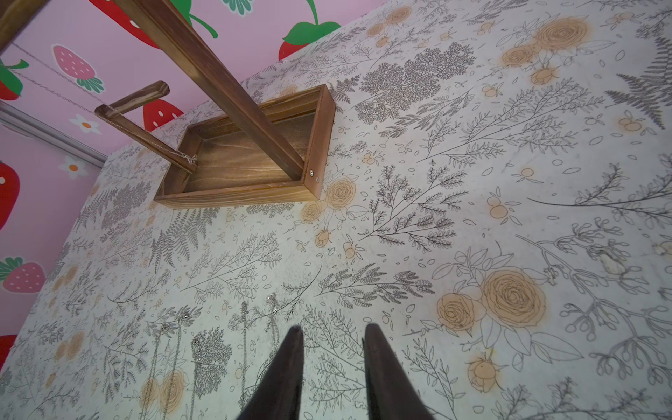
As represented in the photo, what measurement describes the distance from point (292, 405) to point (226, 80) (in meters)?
0.212

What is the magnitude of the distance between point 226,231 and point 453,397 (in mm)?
278

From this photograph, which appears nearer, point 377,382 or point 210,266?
point 377,382

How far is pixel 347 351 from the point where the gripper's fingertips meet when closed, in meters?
0.124

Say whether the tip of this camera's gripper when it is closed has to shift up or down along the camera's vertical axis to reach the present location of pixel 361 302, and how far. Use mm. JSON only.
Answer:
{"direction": "down", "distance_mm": 30}

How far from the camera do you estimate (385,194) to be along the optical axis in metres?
0.246

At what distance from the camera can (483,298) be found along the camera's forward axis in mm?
182

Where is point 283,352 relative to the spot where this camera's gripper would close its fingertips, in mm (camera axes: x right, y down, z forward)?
(-17, -5, -17)

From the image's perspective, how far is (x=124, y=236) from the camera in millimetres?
389

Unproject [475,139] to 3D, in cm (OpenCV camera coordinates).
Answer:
(14.4, -6.1, 23.6)

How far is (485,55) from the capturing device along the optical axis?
272 millimetres

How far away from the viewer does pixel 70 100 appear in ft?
1.743

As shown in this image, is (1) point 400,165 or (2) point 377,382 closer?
(2) point 377,382

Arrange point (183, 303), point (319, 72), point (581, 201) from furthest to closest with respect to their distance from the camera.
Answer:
point (319, 72) → point (183, 303) → point (581, 201)

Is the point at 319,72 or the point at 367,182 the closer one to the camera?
the point at 367,182

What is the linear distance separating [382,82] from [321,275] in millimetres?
244

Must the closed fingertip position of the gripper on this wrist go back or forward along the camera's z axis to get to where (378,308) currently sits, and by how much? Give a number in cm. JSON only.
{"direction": "forward", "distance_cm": 10.9}

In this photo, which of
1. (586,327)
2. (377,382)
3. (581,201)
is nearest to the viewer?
(377,382)

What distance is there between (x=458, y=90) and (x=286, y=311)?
290mm

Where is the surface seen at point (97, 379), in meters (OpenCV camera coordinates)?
(-0.280, 0.195, 0.282)

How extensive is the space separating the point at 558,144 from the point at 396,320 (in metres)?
0.202

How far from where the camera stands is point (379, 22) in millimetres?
369

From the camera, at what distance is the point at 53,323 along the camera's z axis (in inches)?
14.27

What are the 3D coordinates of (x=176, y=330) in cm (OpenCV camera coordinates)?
(-17.8, 13.4, 27.0)

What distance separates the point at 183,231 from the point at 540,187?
1.355 feet

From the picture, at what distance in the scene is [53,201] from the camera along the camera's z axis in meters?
0.555

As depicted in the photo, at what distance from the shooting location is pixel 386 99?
11.75 inches
